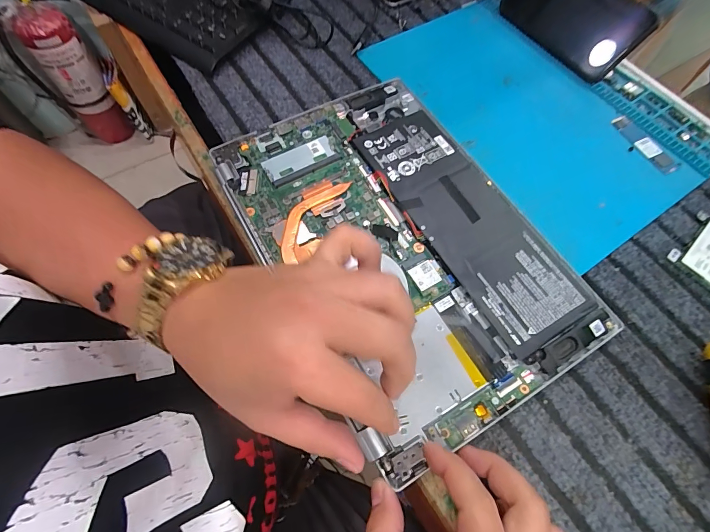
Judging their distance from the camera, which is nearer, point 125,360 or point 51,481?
point 51,481

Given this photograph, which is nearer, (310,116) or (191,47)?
(310,116)

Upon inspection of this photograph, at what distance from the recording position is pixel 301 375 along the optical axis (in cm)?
17.5

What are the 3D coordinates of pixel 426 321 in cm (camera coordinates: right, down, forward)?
(5.6, 4.4, 28.4)

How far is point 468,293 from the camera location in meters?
0.29

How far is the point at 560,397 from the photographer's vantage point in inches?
10.76

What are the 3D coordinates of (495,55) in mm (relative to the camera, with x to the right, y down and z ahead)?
(163, -244, 419)

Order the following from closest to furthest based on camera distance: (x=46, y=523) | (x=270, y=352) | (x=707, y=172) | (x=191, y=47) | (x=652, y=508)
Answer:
(x=270, y=352)
(x=46, y=523)
(x=652, y=508)
(x=707, y=172)
(x=191, y=47)

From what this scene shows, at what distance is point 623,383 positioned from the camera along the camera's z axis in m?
0.28

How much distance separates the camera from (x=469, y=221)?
31.7 cm

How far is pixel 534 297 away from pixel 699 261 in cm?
16.1

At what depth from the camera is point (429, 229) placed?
31.5cm

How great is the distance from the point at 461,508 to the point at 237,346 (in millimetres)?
149

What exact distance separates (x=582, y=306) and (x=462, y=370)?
110mm

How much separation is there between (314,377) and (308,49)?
40.5cm

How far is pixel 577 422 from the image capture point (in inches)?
10.52

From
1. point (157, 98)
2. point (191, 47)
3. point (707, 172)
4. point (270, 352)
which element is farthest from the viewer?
point (157, 98)

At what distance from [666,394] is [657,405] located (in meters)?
0.01

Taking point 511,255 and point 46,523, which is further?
point 511,255

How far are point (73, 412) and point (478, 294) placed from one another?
0.977 feet

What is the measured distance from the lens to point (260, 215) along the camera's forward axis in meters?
0.32

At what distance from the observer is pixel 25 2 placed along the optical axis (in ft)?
3.39

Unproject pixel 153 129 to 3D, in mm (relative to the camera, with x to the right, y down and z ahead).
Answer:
(-769, -521, 1385)
